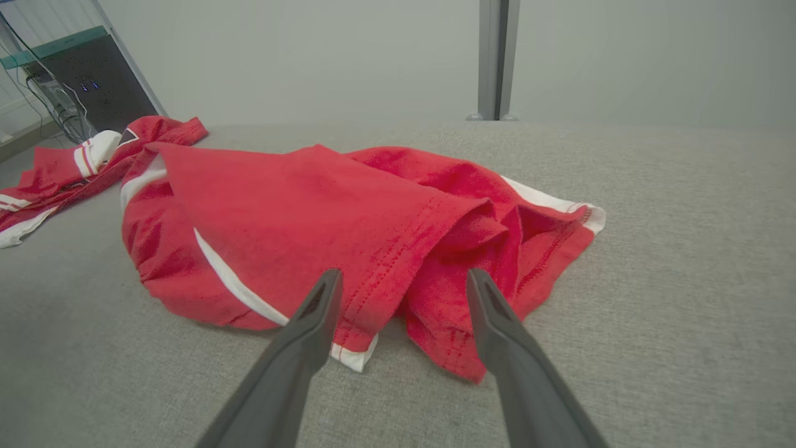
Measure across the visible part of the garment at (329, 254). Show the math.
Physical span ≈ 26.9 cm
Opposite edges: (122, 236), (558, 274)
Span in pixels = √((558 − 122)² + (274 − 236)²) = 438 px
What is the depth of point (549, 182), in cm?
23.6
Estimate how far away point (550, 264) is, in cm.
16.9
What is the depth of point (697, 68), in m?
0.472
